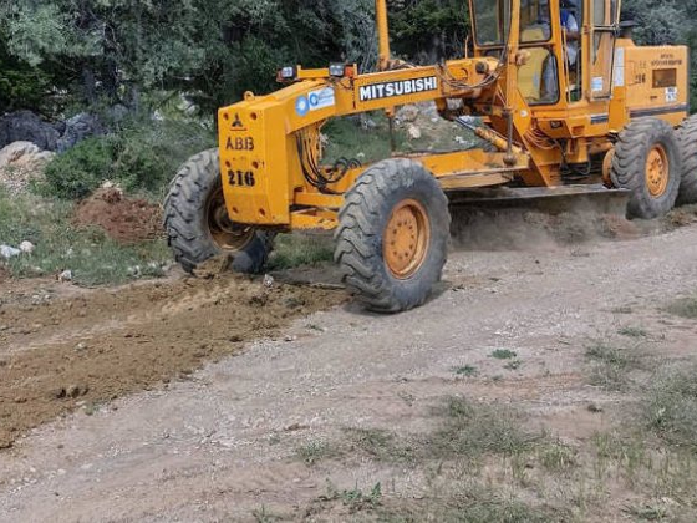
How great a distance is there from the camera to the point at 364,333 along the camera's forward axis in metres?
7.39

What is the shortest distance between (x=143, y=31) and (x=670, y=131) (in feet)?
23.1

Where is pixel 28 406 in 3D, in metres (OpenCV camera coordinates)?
(-1.88, 0.85, 5.66)

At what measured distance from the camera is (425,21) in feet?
67.3

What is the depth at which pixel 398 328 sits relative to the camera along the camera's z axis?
7.54 m

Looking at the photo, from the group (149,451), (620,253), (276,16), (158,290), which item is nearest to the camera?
(149,451)

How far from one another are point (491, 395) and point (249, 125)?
3.29 meters

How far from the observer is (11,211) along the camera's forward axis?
11121mm

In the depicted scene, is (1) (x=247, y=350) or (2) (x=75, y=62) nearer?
(1) (x=247, y=350)

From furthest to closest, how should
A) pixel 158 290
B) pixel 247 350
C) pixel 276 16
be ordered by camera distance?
1. pixel 276 16
2. pixel 158 290
3. pixel 247 350

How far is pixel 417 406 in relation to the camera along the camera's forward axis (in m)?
5.69

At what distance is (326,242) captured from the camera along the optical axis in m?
10.7

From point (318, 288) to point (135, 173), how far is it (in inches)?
189

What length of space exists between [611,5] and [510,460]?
8.07 metres

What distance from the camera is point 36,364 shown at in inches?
257

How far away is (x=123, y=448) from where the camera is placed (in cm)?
517

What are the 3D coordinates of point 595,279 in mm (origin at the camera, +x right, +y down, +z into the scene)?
(2254, 165, 8973)

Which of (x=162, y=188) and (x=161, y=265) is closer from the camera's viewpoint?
(x=161, y=265)

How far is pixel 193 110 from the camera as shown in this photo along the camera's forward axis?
16196mm

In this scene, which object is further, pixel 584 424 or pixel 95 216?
pixel 95 216

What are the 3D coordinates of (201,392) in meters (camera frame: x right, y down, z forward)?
(-0.92, 0.82, 6.03)

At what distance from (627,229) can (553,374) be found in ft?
17.7

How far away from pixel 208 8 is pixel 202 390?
29.6 feet
